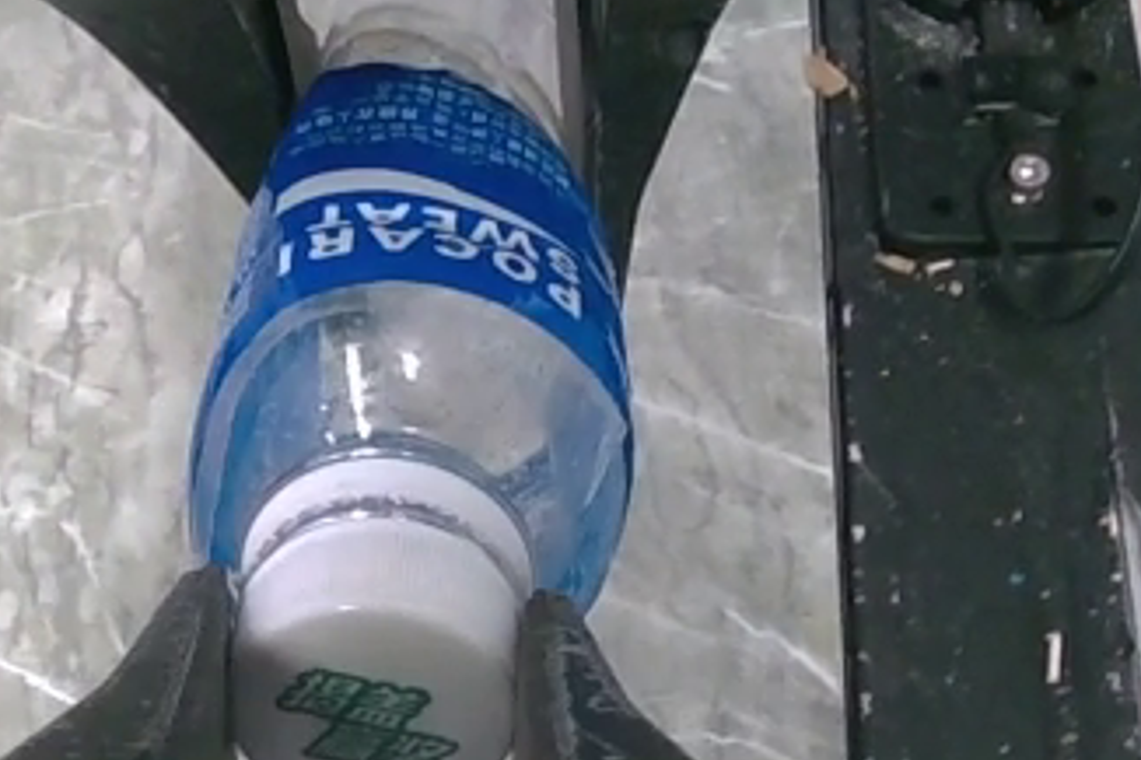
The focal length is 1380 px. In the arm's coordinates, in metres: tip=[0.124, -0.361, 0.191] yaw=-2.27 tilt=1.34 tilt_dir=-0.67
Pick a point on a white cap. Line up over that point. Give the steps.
White cap: pixel (365, 688)
Where the gripper would land: (399, 619)
Offset right in the picture ≈ -0.001 m
Offset up in the picture ≈ -0.013 m
Picture right, in the arm's axes = (cos(yaw), sin(yaw)) = (cos(-2.27), sin(-2.27)) = (-0.644, -0.765)
Picture up, in the arm's axes = (-sin(yaw), cos(yaw)) = (0.765, -0.644)
Move = offset right × picture right + offset up × picture up = -0.001 × (-0.644, -0.765) + (-0.013) × (0.765, -0.644) = (-0.009, 0.009) m
Goal = tip + move = (0.124, -0.361) + (-0.009, 0.009) = (0.115, -0.352) m
Distance to move = √((-0.009)² + 0.009²) = 0.013 m
Lined up already (within 0.02 m)? 0.013 < 0.02, so yes
